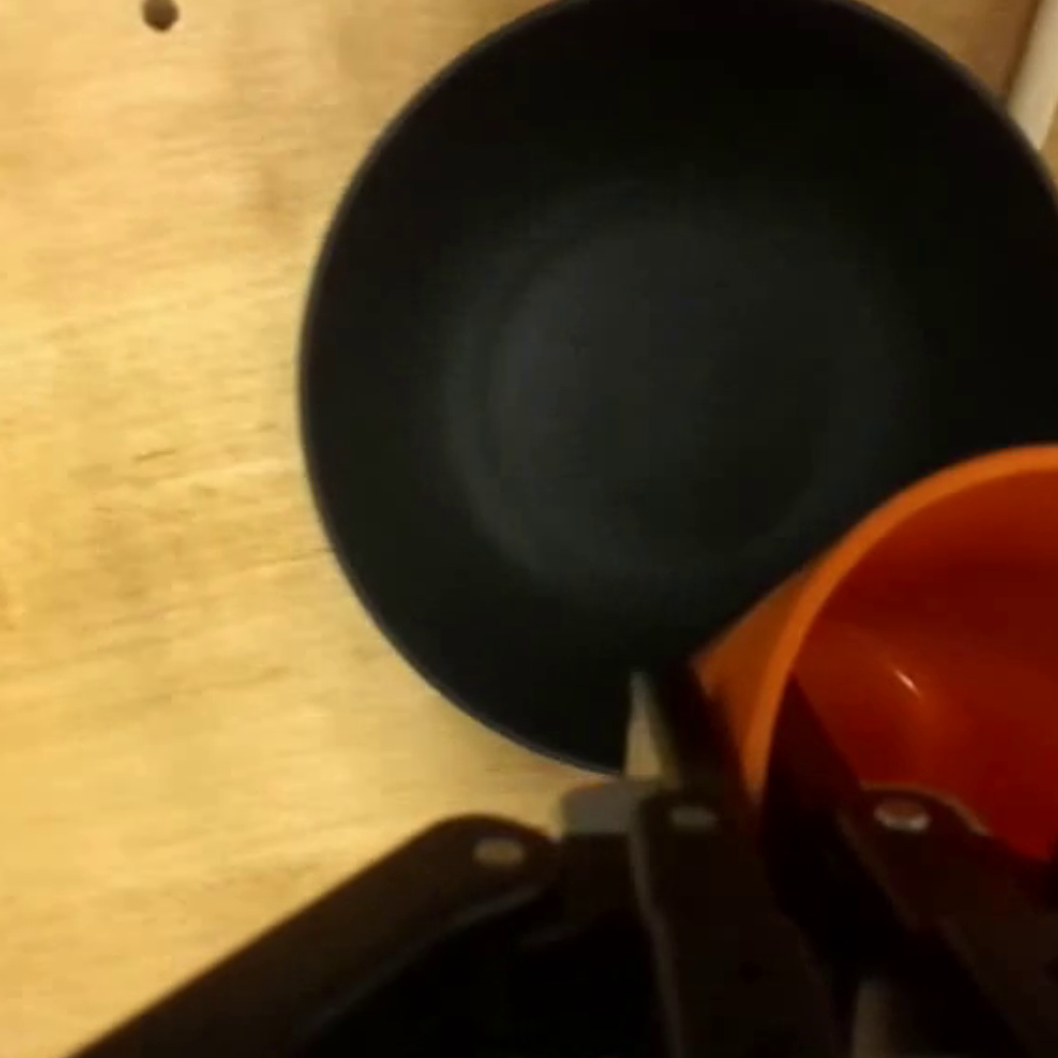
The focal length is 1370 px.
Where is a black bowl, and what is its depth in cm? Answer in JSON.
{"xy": [706, 292], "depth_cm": 35.0}
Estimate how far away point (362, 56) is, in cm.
34.7
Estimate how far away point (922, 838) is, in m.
0.125
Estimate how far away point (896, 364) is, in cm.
34.3
